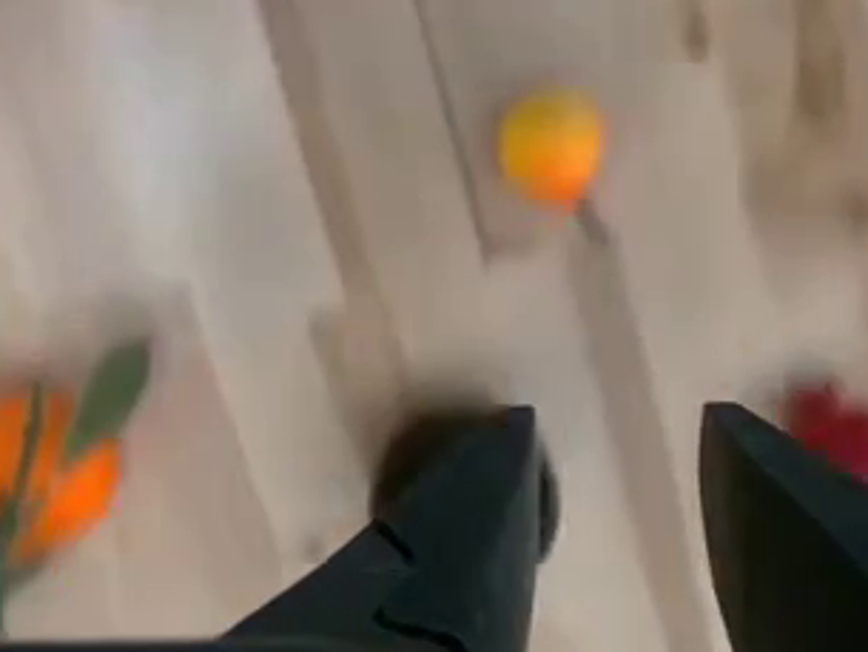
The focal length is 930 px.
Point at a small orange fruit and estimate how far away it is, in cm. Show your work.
Position in the image: (550, 129)
Endpoints: (544, 204), (556, 88)
Span in the image = √((556 − 544)² + (204 − 88)²) = 117 px
Real span ≈ 3.3 cm
Depth = focal length × real span / span in the image = 930 × 3.3 / 117 = 26.2 cm
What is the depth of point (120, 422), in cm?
26.8
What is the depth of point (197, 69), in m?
0.26
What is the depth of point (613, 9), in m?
0.28
